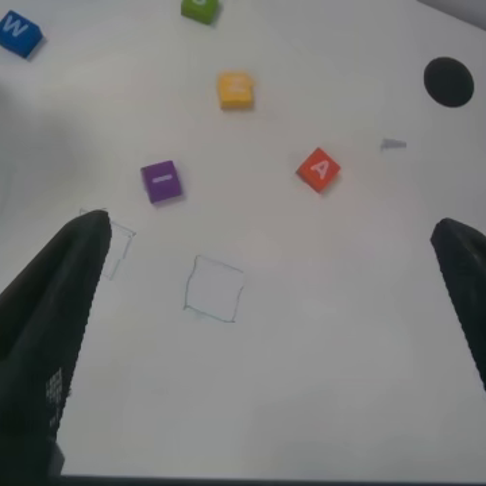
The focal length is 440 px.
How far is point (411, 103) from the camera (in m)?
0.461
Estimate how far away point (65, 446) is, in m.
0.355
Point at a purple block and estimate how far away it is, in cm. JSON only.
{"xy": [161, 177], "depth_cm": 39.0}
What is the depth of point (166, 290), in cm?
39.0
